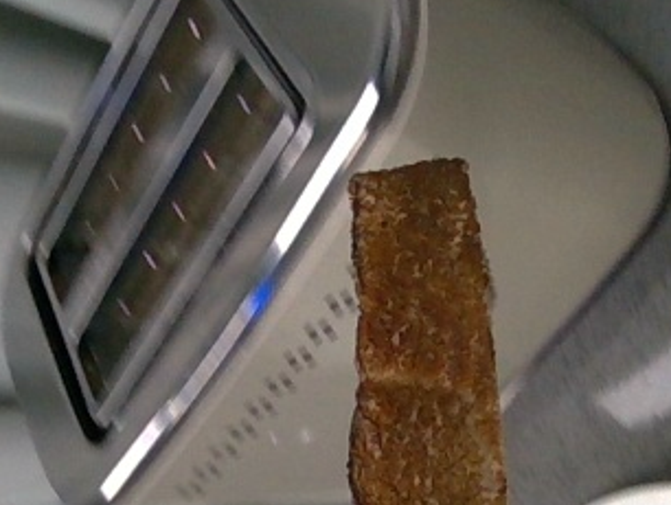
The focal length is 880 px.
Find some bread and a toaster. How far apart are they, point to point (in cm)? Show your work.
Bread: at (428, 481), depth: about 8.2 cm
Toaster: at (305, 42), depth: about 26.1 cm
Gap across the image: about 10.6 cm
Depth gap = 26.1 - 8.2 = 17.9 cm
Total distance = sqrt(gap across the image^2 + depth gap^2) = sqrt(10.6^2 + 17.9^2) = 20.8 cm
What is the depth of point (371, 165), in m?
0.250
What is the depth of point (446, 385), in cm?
8.4
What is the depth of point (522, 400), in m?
0.408
